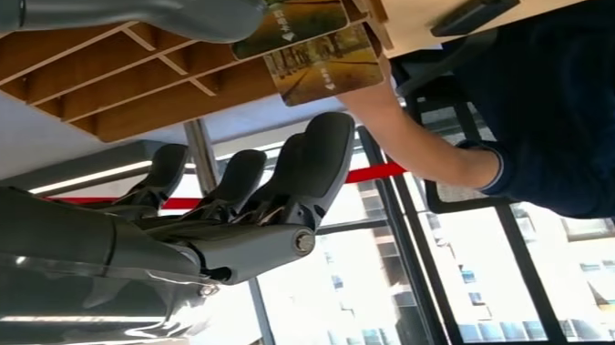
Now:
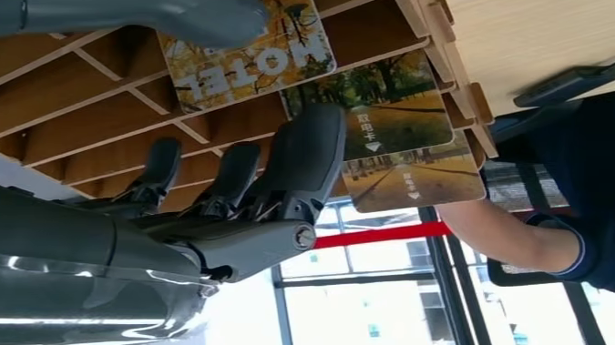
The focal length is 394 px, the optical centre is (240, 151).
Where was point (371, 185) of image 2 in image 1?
[295, 81]
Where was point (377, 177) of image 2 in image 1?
[300, 74]
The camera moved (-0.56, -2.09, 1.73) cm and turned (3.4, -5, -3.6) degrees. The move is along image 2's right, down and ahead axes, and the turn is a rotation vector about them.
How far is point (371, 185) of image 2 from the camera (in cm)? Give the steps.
Match in image 1: (295, 81)
Lens distortion: small
Without the rotation = (295, 81) rotated by (-3.4, 5, 3.6) degrees = (334, 109)
Parallax in y = 109 − 185 = -76 px
Pixels from centre = 109 − 151 = -42 px
Depth = (focal length × move down − pixels from centre × move ahead) ÷ parallax = (394 × (-2.09) − (-42) × 1.73) ÷ (-76) = (-823.46 − (-72.66)) ÷ (-76) = -750.8 ÷ (-76) = 9.9 cm
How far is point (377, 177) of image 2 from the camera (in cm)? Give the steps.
Match in image 1: (300, 74)
Lens distortion: small
Without the rotation = (300, 74) rotated by (-3.4, 5, 3.6) degrees = (339, 102)
Parallax in y = 102 − 177 = -75 px
Pixels from centre = 102 − 151 = -49 px
Depth = (focal length × move down − pixels from centre × move ahead) ÷ parallax = (394 × (-2.09) − (-49) × 1.73) ÷ (-75) = (-823.46 − (-84.77)) ÷ (-75) = -738.69 ÷ (-75) = 9.8 cm
